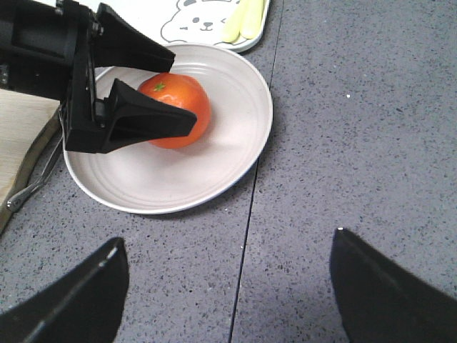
The lateral and vertical move bringing the gripper in line with the orange at column 176, row 89 is 1.7 inches to the left and 1.0 inches up.
Looking down the gripper's axis, the fingertips are behind the plate at column 141, row 178 by 7.7 inches.
Along the tool axis, the orange at column 176, row 89 sits beyond the tool tip by 7.7 inches.
The lateral offset of the plate at column 141, row 178 from the gripper fingertips is 3.1 inches to the left.
